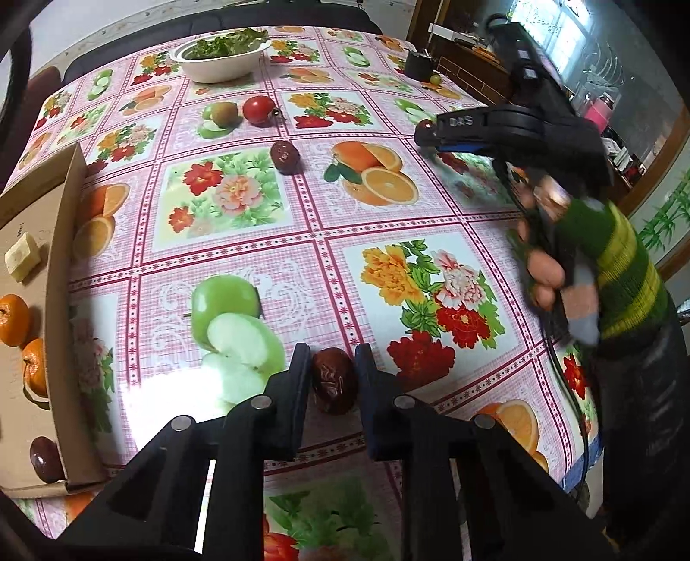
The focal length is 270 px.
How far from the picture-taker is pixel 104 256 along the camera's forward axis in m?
0.136

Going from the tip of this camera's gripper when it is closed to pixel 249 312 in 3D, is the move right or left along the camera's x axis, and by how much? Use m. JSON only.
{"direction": "left", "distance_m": 0.043}

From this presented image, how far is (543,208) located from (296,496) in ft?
0.695

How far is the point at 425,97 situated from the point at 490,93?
30.51 inches

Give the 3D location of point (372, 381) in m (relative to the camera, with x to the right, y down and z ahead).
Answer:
(0.014, 0.035, 0.089)

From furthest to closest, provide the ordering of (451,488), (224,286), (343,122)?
(343,122) > (224,286) > (451,488)

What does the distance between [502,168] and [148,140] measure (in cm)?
32.2

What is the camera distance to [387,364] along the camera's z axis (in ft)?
0.431

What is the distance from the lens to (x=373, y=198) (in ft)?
0.629

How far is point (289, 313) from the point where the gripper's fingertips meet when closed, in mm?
30

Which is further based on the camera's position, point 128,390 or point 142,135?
point 142,135

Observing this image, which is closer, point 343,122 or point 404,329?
point 404,329

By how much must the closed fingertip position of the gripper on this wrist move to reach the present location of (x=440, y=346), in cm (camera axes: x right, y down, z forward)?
(6.2, 0.2, 0.9)

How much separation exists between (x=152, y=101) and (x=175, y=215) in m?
0.260

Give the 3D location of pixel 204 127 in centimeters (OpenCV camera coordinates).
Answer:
(-13.0, -16.0, 21.6)

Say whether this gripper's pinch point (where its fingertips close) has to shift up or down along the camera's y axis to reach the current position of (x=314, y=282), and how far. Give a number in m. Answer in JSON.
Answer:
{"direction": "up", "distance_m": 0.035}

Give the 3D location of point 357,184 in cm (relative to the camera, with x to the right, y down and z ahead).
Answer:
(2.0, -7.7, 19.7)

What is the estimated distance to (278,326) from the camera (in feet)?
0.441

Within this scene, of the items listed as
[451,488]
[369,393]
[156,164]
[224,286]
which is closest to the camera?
[451,488]

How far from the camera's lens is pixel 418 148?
0.796ft

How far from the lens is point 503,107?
0.102 metres

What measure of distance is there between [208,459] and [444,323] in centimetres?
13.9

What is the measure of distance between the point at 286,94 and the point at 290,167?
0.548ft

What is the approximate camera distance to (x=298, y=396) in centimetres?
8.2

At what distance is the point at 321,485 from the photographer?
3.80 inches

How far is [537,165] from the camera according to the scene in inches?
4.12
